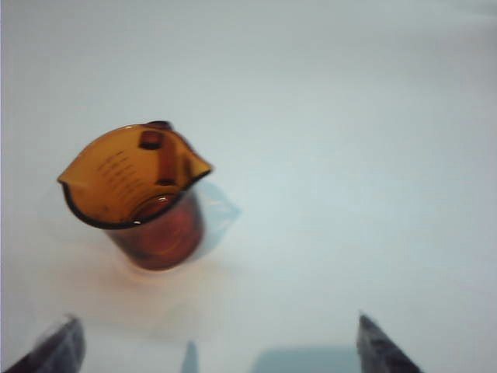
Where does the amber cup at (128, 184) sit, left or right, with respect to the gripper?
left
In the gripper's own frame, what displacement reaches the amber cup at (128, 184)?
Left by 6.2 centimetres, down by 2.0 centimetres, forward by 10.4 centimetres
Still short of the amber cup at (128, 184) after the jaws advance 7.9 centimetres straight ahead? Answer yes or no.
Yes
